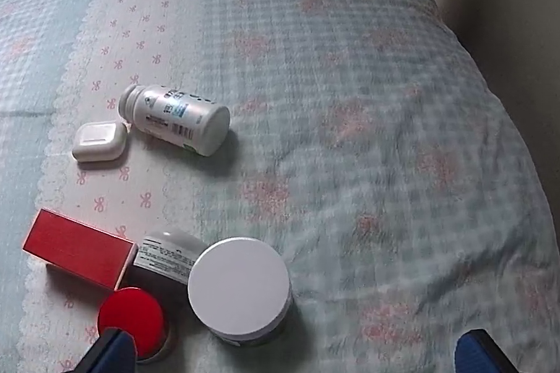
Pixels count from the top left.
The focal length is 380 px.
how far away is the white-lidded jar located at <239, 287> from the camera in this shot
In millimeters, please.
About 243 millimeters
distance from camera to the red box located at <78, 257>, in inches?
About 10.3 inches
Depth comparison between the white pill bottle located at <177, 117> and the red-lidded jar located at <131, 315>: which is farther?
The white pill bottle
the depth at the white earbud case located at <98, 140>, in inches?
About 12.9 inches
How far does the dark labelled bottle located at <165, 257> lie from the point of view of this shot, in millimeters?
About 257 millimeters
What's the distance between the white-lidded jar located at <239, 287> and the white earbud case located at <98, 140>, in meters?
About 0.214 meters
